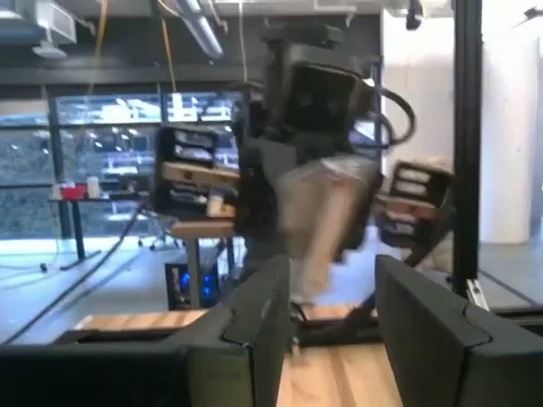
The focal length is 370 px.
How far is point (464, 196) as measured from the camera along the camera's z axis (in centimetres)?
59.4

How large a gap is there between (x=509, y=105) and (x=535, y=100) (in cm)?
25.7

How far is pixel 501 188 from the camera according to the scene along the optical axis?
3.695 m

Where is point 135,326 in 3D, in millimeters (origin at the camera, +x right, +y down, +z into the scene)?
(-273, 248, 761)

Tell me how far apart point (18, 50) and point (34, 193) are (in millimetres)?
1651

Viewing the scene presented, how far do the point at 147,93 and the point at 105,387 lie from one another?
4793 millimetres

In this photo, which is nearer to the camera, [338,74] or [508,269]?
[338,74]

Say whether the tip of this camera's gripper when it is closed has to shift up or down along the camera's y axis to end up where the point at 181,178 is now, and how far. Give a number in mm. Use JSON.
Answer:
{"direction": "up", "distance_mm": 35}

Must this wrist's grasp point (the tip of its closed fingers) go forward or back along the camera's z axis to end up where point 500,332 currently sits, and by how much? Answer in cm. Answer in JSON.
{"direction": "back", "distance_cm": 4.9}

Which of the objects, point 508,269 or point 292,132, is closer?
point 292,132

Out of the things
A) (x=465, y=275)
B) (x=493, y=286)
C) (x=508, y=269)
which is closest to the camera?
(x=465, y=275)

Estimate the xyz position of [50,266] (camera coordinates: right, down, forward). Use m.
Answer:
(-2.455, 0.702, 4.292)

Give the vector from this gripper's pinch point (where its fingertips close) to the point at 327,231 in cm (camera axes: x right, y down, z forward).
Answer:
(0.2, -0.9, 3.7)

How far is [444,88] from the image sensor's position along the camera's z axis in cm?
411.2

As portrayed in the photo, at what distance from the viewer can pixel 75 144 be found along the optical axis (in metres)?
4.544

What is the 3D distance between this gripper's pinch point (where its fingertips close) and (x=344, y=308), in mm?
710

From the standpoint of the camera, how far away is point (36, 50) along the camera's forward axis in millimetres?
4425

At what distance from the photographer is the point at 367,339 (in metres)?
0.639

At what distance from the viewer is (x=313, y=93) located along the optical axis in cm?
22.6

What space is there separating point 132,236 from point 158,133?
4905 mm

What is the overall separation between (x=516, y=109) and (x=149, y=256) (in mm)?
4432

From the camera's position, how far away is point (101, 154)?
4.539 metres

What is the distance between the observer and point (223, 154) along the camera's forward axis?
233 mm

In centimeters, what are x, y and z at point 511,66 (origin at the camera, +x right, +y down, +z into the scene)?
(249.2, -142.9, 357.0)

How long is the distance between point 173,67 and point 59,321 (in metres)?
2.935

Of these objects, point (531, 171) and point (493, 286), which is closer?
point (493, 286)

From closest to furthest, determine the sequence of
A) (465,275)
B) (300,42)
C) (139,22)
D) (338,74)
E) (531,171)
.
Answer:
(338,74), (300,42), (465,275), (531,171), (139,22)
